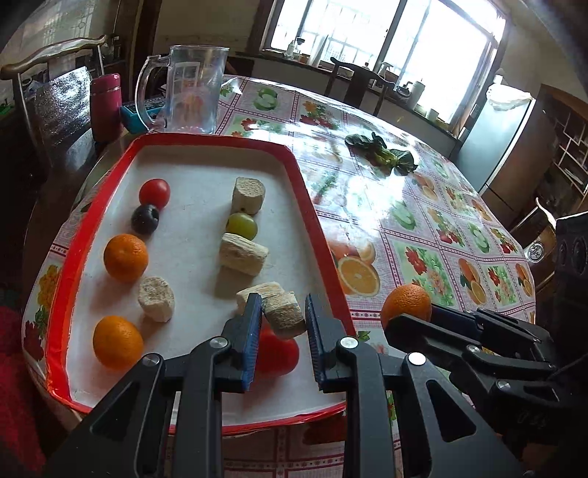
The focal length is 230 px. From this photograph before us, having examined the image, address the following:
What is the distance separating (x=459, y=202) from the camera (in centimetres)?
44.8

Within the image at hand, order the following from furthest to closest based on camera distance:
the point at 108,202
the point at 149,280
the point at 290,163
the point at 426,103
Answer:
the point at 426,103 > the point at 290,163 > the point at 108,202 > the point at 149,280

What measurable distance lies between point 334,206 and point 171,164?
21.6 cm

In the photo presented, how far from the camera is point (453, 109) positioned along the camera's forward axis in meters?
1.266

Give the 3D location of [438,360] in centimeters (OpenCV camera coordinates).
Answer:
(7.3, 5.5, 7.6)

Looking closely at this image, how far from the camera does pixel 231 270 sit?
0.598 feet

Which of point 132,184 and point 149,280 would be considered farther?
point 132,184

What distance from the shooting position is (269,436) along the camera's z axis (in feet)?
0.350

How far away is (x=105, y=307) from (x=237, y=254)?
0.374 feet

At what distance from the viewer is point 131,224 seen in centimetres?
18.1

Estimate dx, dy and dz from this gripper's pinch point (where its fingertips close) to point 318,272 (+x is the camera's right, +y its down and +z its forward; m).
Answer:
(0.031, -0.008, 0.062)

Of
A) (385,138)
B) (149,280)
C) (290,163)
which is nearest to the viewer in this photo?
(149,280)

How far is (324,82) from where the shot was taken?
4.219 feet

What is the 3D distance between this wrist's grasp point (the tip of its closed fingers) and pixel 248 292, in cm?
3.0

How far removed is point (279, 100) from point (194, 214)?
366 millimetres

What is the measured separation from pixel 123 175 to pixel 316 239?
0.223 metres

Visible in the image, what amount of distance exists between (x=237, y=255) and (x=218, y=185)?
117 millimetres

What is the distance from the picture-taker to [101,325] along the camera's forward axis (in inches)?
3.80

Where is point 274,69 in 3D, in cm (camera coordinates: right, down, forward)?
(-5.9, -122.2, 127.3)

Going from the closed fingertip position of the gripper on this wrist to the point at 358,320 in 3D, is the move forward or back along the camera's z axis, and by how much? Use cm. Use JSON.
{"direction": "forward", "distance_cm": 5.2}

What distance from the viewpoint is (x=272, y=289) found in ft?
0.496

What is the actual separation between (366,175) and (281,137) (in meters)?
0.165

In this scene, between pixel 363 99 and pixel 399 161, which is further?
pixel 363 99

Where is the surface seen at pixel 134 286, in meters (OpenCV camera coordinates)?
(-0.114, 0.035, 0.146)

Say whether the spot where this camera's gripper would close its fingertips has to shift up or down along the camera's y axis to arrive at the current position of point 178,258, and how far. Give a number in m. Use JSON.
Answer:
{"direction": "up", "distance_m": 0.021}

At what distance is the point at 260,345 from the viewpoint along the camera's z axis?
123 mm

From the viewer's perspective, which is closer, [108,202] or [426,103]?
[108,202]
